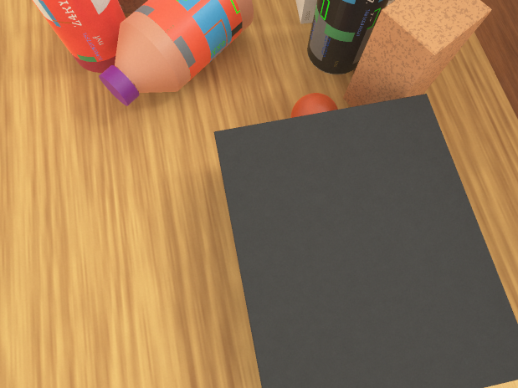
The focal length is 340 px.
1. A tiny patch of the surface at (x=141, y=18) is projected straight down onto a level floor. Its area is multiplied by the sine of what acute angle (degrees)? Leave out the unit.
80
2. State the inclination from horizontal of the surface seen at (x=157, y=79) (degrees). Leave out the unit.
79
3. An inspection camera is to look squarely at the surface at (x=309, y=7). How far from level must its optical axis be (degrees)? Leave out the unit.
0
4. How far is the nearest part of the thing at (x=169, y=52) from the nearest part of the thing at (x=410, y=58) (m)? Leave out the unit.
0.104
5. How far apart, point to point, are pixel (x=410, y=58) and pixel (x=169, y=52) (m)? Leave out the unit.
0.172
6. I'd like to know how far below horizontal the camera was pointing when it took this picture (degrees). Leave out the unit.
72
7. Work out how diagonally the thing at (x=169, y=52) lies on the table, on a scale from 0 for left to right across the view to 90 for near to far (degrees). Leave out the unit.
49
